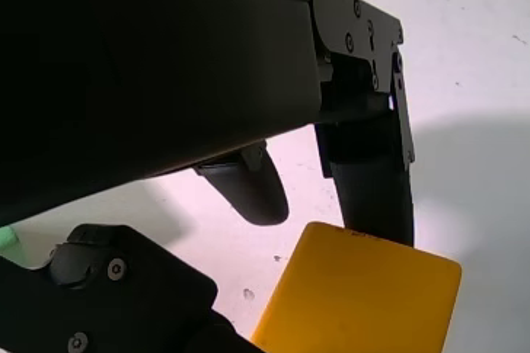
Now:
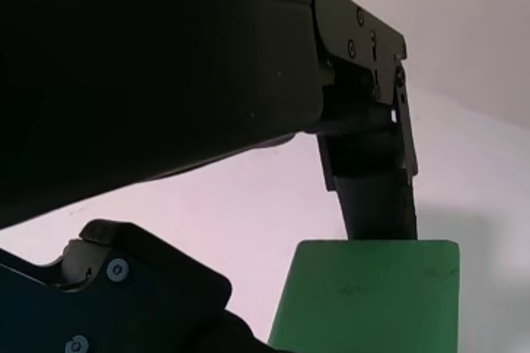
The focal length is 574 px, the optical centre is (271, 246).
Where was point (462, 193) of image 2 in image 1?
[507, 25]
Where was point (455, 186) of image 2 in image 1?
[500, 16]
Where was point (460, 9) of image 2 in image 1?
out of view
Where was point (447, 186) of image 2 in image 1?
[490, 15]
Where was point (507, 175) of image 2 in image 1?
out of view
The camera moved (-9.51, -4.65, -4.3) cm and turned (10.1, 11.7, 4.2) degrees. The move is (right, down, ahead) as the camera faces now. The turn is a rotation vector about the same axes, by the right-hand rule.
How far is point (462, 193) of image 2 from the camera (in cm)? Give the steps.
Match in image 1: (507, 25)
Lens distortion: small
Without the rotation = (507, 25) rotated by (-10.1, -11.7, -4.2) degrees = (359, 133)
Parallax in x = 359 - 462 = -103 px
Pixels from centre = 359 - 271 = 88 px
Depth = (focal length × move right - pixels from centre × move ahead) / parallax = (574 × (-9.51) - 88 × (-4.3)) / (-103) = (-5458.74 - (-378.4)) / (-103) = -5080.34 / (-103) = 49.3 cm
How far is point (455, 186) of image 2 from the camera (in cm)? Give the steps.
Match in image 1: (500, 16)
Lens distortion: small
Without the rotation = (500, 16) rotated by (-10.1, -11.7, -4.2) degrees = (353, 126)
Parallax in x = 353 - 455 = -102 px
Pixels from centre = 353 - 271 = 82 px
Depth = (focal length × move right - pixels from centre × move ahead) / parallax = (574 × (-9.51) - 82 × (-4.3)) / (-102) = (-5458.74 - (-352.6)) / (-102) = -5106.14 / (-102) = 50.1 cm
